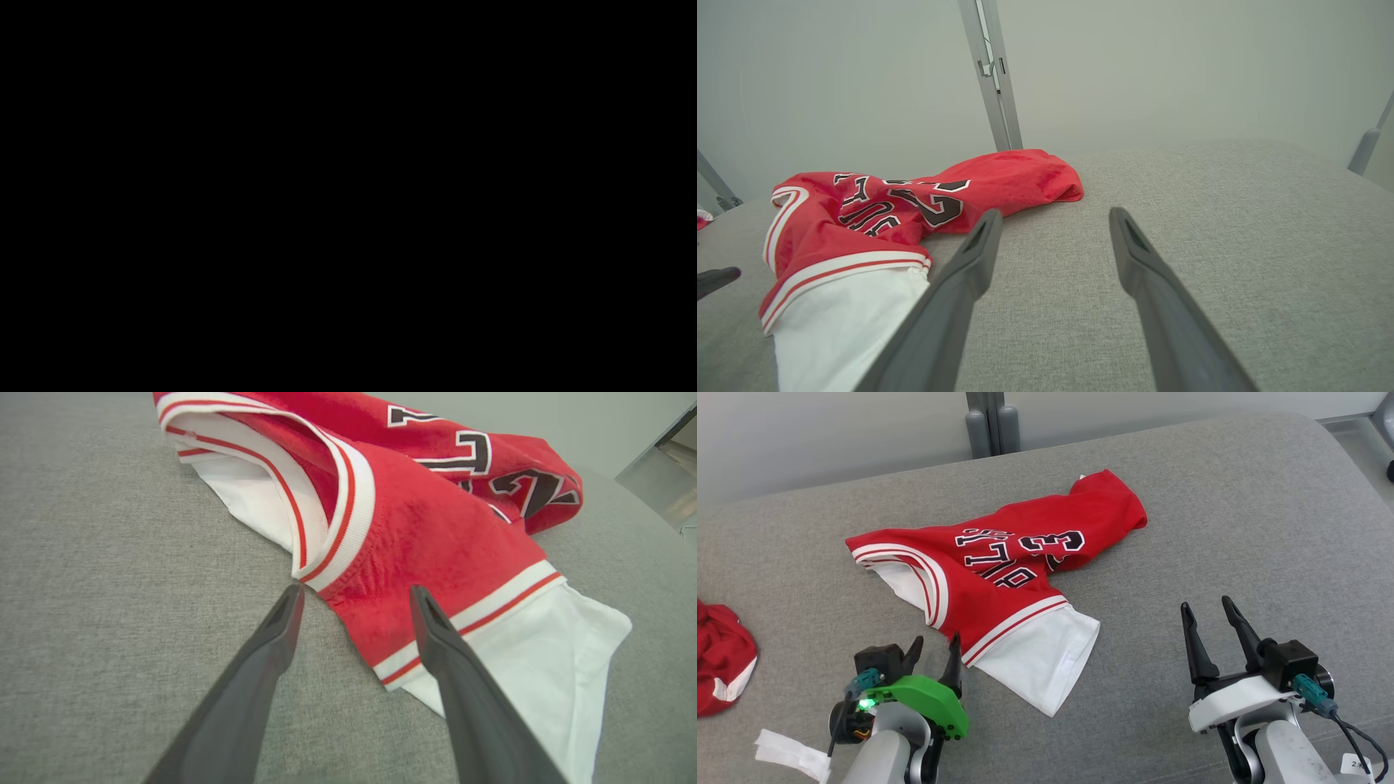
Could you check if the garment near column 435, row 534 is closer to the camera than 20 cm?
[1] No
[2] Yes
2
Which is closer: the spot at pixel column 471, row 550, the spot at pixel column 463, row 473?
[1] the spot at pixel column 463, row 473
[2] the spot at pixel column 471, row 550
2
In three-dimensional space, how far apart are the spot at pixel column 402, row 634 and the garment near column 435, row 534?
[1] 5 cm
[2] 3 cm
1
